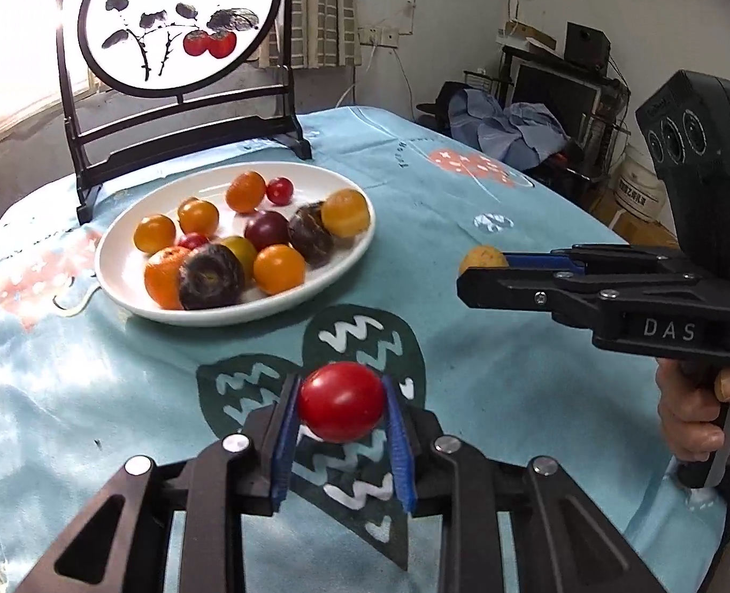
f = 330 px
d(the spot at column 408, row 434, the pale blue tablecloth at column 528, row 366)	16.4 cm
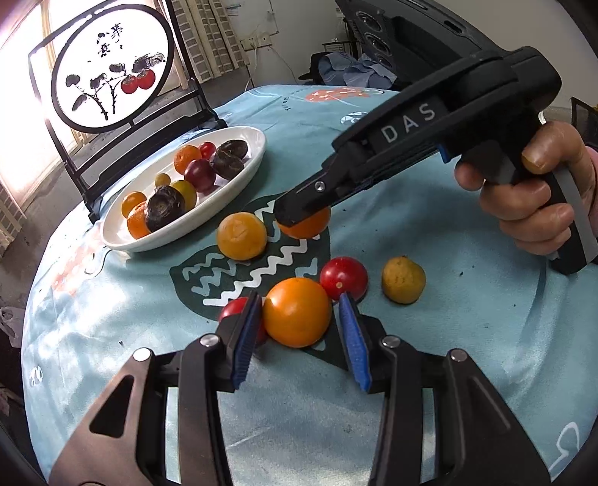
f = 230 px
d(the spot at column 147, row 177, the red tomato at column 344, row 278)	36.3 cm
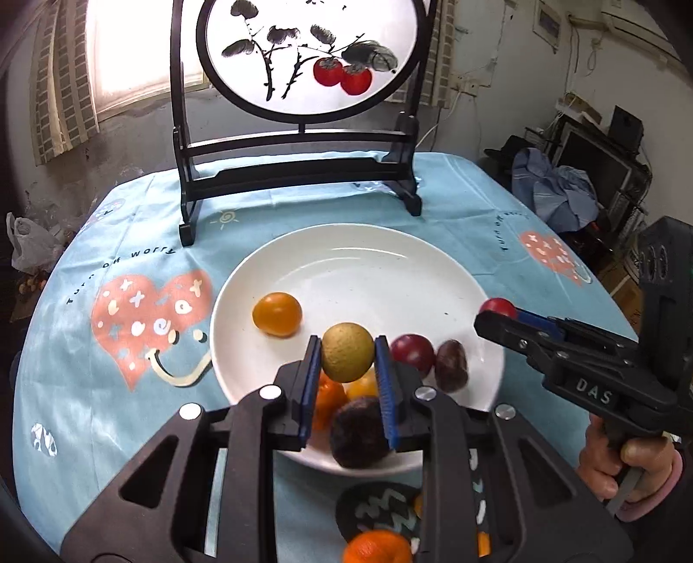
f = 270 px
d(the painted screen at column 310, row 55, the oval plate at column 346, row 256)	27.0 cm
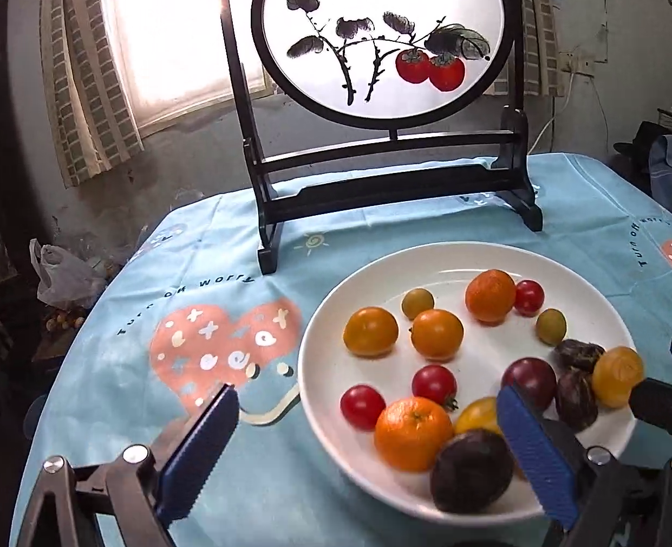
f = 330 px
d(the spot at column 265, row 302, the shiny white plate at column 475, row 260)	21.1 cm
